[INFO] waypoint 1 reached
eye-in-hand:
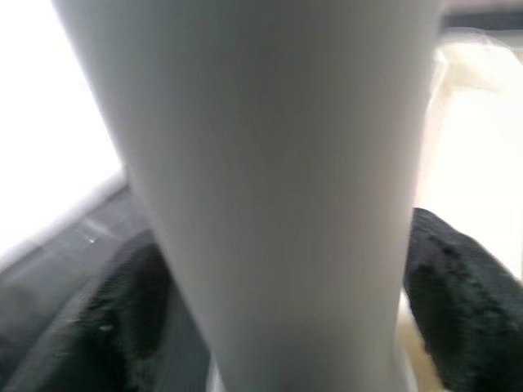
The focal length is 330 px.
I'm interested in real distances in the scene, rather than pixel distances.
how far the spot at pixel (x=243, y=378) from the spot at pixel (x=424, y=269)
approx 4.6 cm

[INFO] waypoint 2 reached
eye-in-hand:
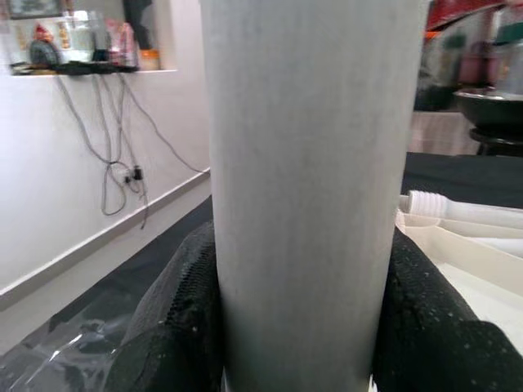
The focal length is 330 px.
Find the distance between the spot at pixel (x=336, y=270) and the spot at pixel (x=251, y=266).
About 1.5 cm apart.

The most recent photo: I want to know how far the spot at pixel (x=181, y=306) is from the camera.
Maybe 6.2 cm.

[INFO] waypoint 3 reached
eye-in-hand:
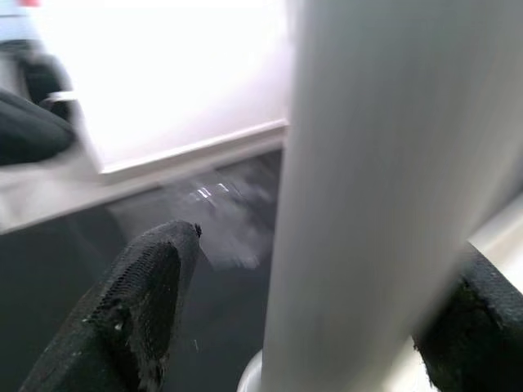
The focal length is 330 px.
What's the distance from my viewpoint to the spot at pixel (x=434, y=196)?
The depth is 5.2 cm.

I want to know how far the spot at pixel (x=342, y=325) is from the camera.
6.6 cm, roughly.

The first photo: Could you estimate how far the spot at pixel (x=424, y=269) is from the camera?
Around 7.3 cm.

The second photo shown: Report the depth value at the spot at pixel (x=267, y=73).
About 5.2 cm from the camera.

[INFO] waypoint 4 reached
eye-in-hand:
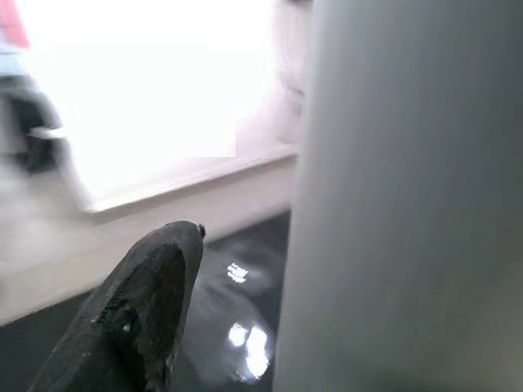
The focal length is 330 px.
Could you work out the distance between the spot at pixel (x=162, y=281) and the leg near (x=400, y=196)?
About 5.2 cm apart.

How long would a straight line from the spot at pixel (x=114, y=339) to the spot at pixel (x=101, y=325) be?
It's about 0.3 cm.

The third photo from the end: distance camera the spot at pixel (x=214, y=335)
Estimated at 6.7 cm.

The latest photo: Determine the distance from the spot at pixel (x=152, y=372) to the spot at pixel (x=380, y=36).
Somewhere around 7.3 cm.

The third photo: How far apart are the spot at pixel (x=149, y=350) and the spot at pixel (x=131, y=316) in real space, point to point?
Estimated: 1.1 cm.

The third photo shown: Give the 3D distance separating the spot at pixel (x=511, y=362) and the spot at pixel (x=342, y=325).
2.8 cm or so.

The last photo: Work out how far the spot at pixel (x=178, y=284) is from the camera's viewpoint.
7.9 cm.

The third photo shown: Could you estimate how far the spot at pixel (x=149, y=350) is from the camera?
Roughly 6.8 cm from the viewpoint.

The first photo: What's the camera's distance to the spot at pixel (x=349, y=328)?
I'd say 6.4 cm.

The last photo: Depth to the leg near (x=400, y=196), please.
4.5 cm or so.

